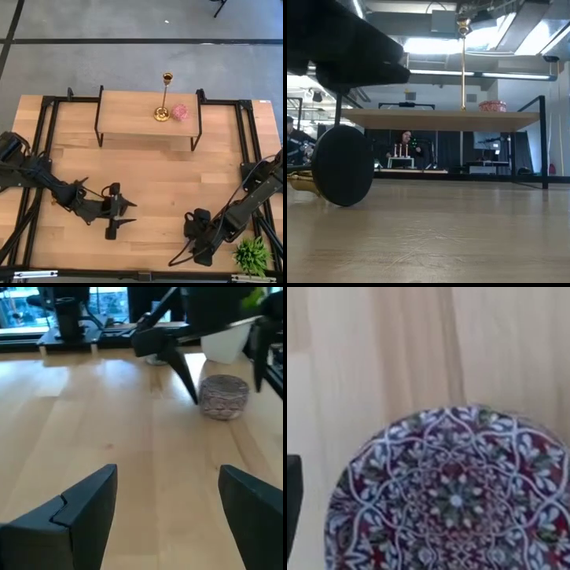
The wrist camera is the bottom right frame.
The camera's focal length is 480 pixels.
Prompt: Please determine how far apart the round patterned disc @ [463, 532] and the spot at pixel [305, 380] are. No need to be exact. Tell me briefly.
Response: Just about 8 cm.

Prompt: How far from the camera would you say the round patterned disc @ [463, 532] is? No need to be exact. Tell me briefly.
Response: 10 cm, roughly.

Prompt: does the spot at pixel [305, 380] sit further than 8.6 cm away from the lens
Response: Yep.

